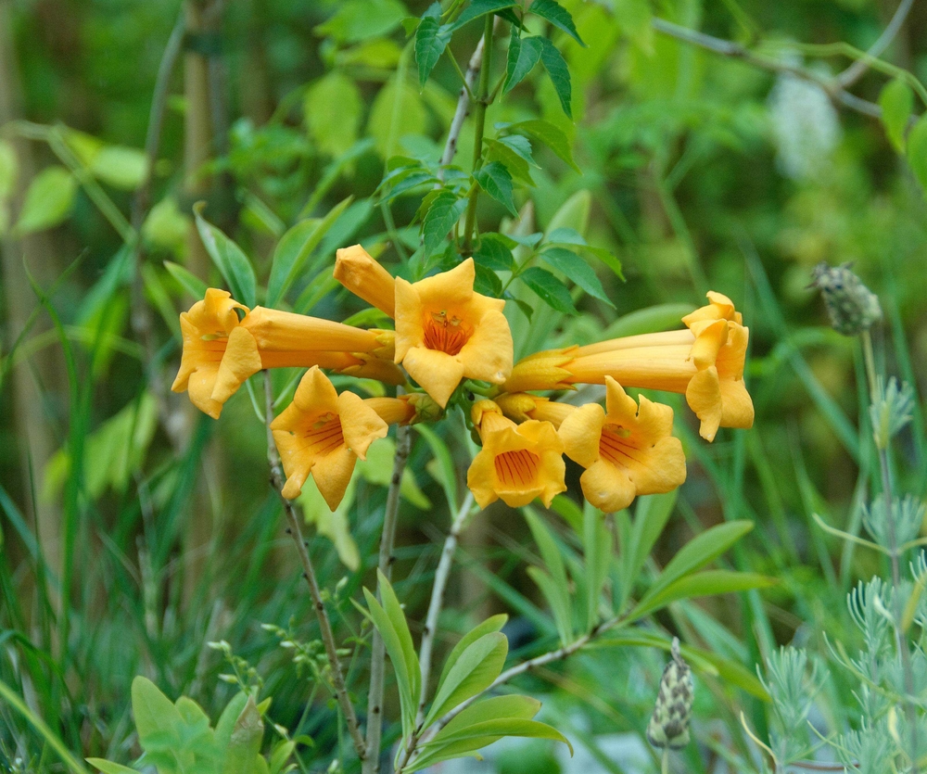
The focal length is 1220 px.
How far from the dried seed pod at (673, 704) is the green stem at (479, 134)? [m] 0.188 m or so.
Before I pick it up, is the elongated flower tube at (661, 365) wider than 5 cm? nope
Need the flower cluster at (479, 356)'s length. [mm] My estimate is 174 mm.
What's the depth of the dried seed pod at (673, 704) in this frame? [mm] I'd estimate 369 mm.
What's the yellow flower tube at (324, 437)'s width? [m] Close to 0.037 m.
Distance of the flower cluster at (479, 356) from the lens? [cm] Approximately 35.3 cm.
